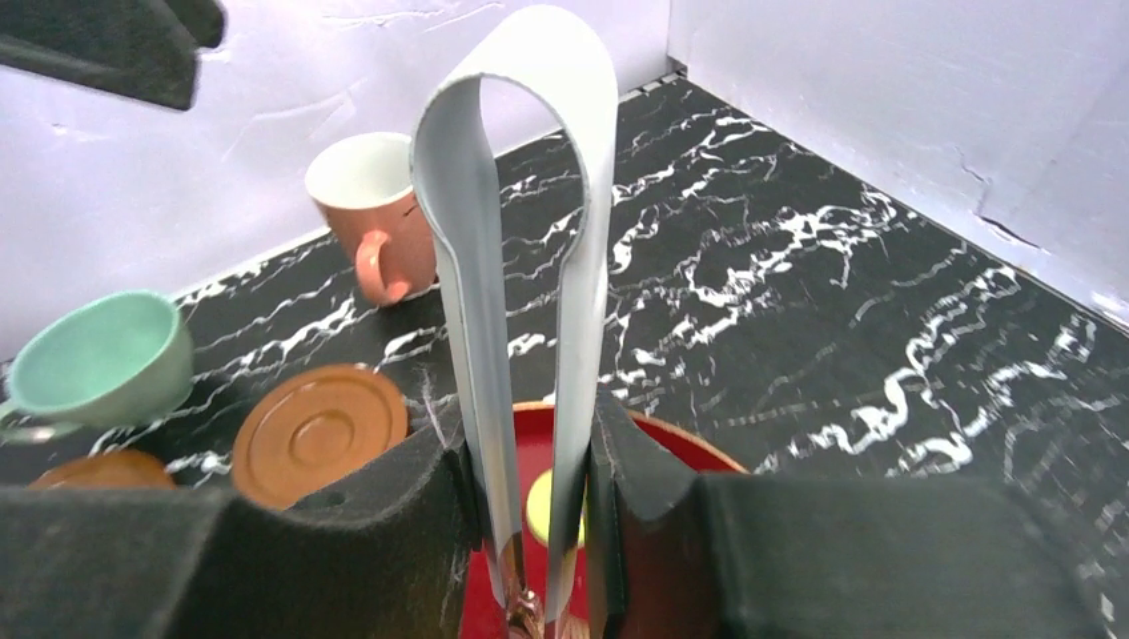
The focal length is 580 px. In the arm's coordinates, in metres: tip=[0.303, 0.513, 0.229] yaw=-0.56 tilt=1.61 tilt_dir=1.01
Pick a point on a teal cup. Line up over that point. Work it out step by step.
Teal cup: pixel (100, 352)
Where the gripper would land: (567, 620)
Offset right in the image: about -0.304 m
Offset up in the image: about 0.155 m
Image right, in the arm's axes = (cos(yaw), sin(yaw)) = (cos(-0.56), sin(-0.56)) = (0.847, -0.531)
Image up, in the arm's axes = (-sin(yaw), cos(yaw)) = (0.531, 0.847)
Move = offset right * image right + offset up * image up = -0.304 * (0.847, -0.531) + 0.155 * (0.531, 0.847) = (-0.175, 0.293) m
New position = tip + move = (0.303, 0.513) + (-0.175, 0.293) = (0.128, 0.806) m
Length of the move = sqrt((-0.175)^2 + 0.293^2) = 0.341 m
Already lined up (within 0.02 m)? 0.341 >= 0.02, so no
